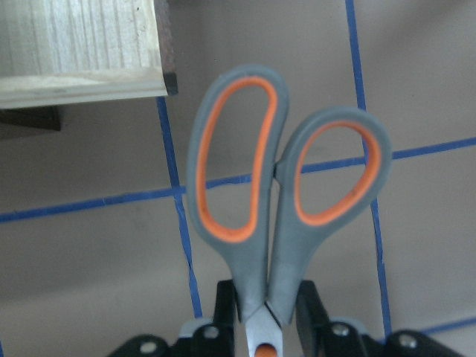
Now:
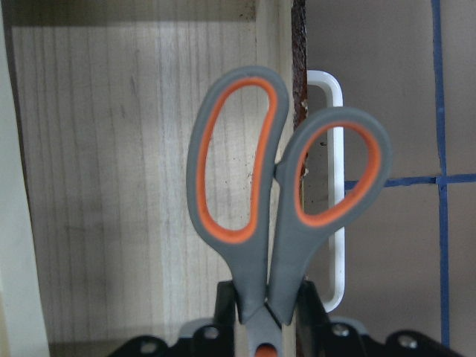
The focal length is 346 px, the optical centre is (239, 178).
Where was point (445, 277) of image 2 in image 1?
[357, 57]
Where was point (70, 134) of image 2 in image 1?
out of view
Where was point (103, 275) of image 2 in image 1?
out of view
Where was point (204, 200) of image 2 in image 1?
moved
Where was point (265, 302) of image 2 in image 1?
moved
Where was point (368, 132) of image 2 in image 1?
moved
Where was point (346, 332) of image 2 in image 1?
on the gripper
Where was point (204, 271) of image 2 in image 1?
out of view
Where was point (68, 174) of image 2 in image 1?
out of view
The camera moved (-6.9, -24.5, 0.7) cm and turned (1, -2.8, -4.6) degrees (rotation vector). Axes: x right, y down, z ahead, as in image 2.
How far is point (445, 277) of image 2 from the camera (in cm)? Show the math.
Match in image 1: (357, 57)
Lens distortion: small
With the camera's turn undone = (357, 57) rotated by (-1, 2.8, 4.6) degrees = (385, 72)
Parallax in y = 72 - 277 = -205 px
Pixels from centre = 72 - 178 = -106 px
Depth = (focal length · move down - pixels from centre · move ahead) / parallax = (346 · (-24.5) - (-106) · 0.7) / (-205) = (-8477 - (-74.2)) / (-205) = -8402.8 / (-205) = 41.0 cm
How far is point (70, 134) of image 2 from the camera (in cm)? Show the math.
Match in image 1: out of view, so can't triangulate
Depth ≈ 25.6 cm
